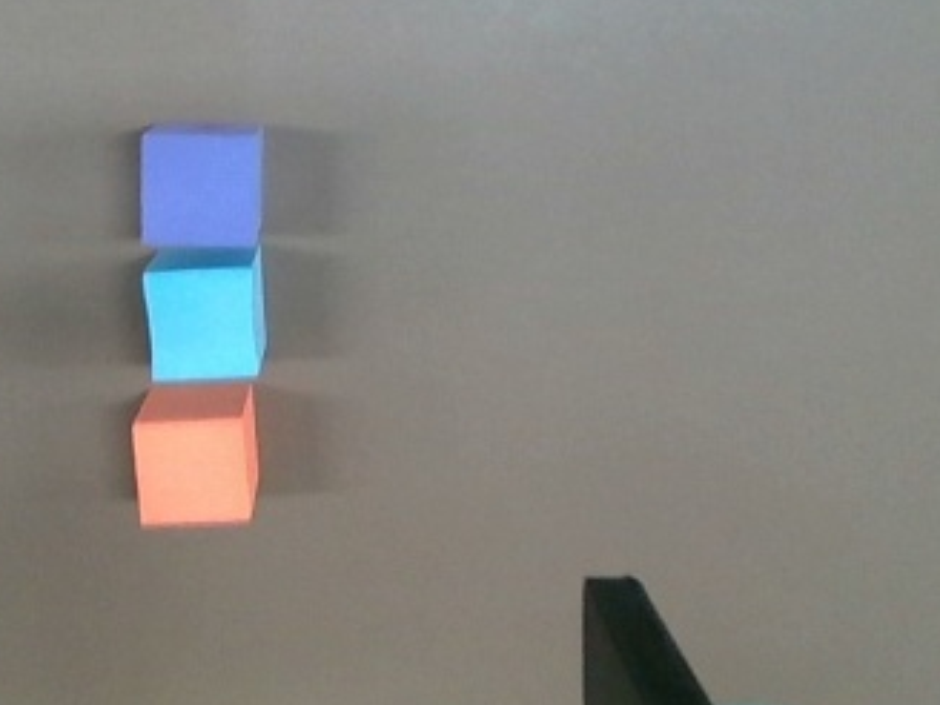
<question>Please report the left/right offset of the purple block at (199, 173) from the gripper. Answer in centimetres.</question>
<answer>left by 5.5 cm</answer>
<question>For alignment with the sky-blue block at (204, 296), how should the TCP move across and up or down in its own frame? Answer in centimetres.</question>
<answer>left by 5.3 cm / down by 4.7 cm</answer>
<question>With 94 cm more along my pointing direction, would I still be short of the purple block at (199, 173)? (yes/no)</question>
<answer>no</answer>
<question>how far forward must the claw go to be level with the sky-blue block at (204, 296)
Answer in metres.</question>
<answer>0.437 m</answer>
